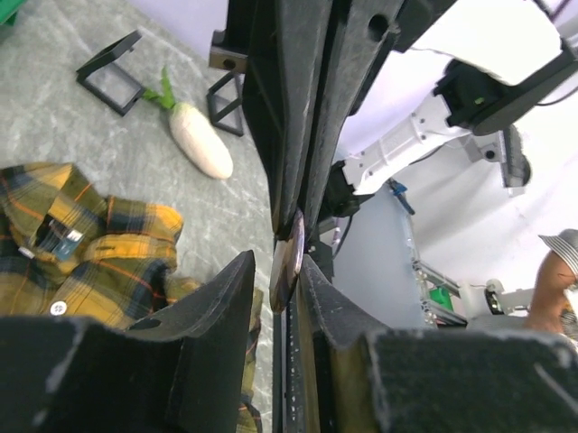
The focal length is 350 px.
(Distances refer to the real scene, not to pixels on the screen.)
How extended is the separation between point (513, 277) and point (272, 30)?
121.9 cm

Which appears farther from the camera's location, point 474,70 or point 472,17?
point 474,70

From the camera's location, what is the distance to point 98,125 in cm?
45.2

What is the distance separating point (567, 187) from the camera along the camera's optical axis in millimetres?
982

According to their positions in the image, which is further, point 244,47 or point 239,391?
point 244,47

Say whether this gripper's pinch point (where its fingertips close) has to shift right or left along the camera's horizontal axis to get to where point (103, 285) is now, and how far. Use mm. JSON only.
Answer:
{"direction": "left", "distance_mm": 176}

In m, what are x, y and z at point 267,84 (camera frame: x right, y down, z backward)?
(-0.008, -0.055, -0.144)

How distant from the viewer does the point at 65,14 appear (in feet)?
1.58

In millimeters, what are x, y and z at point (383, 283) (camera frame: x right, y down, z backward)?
(227, 154, -838)

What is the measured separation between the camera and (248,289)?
143mm

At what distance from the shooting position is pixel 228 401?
100mm

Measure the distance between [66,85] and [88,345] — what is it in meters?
0.51

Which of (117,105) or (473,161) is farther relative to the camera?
(473,161)

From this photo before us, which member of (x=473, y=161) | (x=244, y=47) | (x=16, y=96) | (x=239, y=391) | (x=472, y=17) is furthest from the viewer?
(x=473, y=161)

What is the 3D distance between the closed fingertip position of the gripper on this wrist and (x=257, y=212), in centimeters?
46.6

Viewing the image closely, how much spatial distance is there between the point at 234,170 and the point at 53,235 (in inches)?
12.30

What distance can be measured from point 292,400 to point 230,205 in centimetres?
30.7

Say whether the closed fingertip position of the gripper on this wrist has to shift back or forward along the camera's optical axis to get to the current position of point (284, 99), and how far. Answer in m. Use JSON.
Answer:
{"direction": "back", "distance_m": 0.027}

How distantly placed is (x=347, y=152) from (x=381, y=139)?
450 millimetres

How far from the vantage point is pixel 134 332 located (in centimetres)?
6.7

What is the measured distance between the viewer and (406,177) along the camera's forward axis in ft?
3.95

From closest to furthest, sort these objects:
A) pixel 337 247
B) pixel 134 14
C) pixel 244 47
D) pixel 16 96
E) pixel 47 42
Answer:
pixel 244 47 → pixel 16 96 → pixel 47 42 → pixel 134 14 → pixel 337 247

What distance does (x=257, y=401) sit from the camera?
464 millimetres

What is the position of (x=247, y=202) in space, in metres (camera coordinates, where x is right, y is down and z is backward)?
(-0.068, -0.028, -0.604)

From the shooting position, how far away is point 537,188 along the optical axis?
1025 mm

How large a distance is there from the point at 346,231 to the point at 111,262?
50.2 centimetres

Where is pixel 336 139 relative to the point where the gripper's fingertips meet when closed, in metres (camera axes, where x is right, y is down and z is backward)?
(0.023, -0.046, 0.021)
